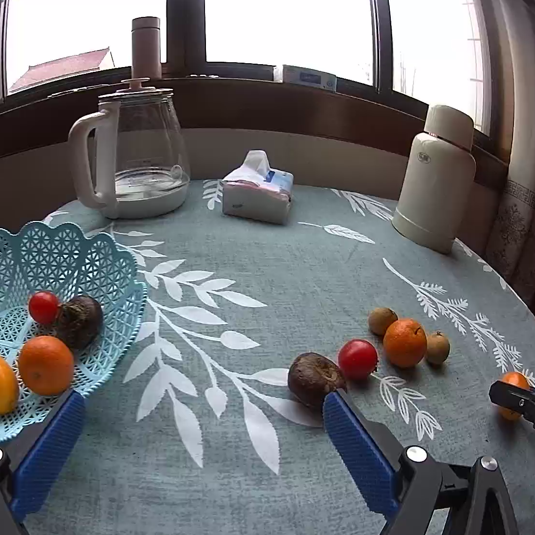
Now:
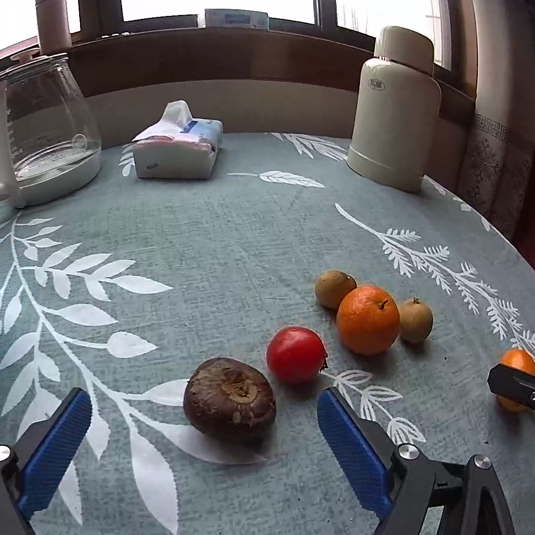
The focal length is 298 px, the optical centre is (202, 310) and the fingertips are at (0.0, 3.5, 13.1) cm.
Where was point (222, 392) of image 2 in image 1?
[317, 372]
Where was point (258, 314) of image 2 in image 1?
[329, 332]
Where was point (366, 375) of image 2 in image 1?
[401, 380]
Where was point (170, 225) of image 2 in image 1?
[260, 258]
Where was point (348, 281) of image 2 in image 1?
[392, 315]
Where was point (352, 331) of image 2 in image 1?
[395, 348]
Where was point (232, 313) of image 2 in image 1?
[311, 329]
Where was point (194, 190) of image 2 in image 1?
[273, 232]
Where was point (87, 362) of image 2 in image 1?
[205, 349]
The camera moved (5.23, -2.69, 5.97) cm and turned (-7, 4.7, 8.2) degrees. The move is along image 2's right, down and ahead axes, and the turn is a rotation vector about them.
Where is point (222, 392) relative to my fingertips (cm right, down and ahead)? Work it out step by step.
In image 1: (317, 372)
Lens distortion: small
With the camera's turn undone = (317, 372) rotated by (7, -4.7, -8.2) degrees = (293, 319)
Shift in y = 319 - 392 = -73 px
Pixels from centre = 319 - 310 = 9 px
Depth = (focal length · move down - pixels from centre · move ahead) / shift = (298 · (-2.69) - 9 · 5.97) / (-73) = (-801.62 - 53.73) / (-73) = -855.35 / (-73) = 11.7 cm
Right of the camera = (x - centre x) · depth / focal length = (222 - 202) · 11.7 / 298 = 0.8 cm
Down from the camera = (y - centre y) · depth / focal length = (392 - 310) · 11.7 / 298 = 3.2 cm
From the fingertips = (right, down, depth) - fingertips = (0.8, 3.2, 11.7) - (0.0, 3.5, 13.1) = (0.8, -0.3, -1.4) cm
If I closed now, would that point be between the fingertips? yes
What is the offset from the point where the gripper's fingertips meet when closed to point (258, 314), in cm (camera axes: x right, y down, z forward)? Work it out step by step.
In image 1: (329, 332)
Lens distortion: too large to triangulate
Depth by eye ≈ 18.1 cm
Right of the camera = (x - centre x) · depth / focal length = (258 - 202) · 18.1 / 298 = 3.4 cm
Down from the camera = (y - centre y) · depth / focal length = (314 - 310) · 18.1 / 298 = 0.2 cm
From the fingertips = (right, down, depth) - fingertips = (3.4, 0.2, 18.1) - (0.0, 3.5, 13.1) = (3.4, -3.3, 5.0) cm
If I closed now, would that point be between the fingertips? no
